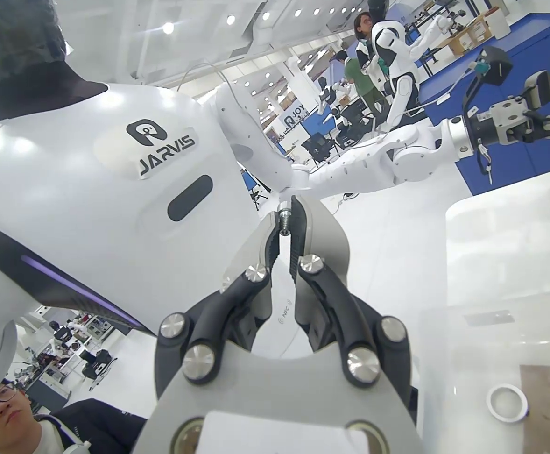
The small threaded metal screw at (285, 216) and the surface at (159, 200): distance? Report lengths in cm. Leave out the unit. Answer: 14.5
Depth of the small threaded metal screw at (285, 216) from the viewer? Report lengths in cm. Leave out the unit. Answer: 12.7
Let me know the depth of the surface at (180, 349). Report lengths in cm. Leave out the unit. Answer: 6.9
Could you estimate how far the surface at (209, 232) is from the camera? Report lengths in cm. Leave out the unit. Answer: 26.9
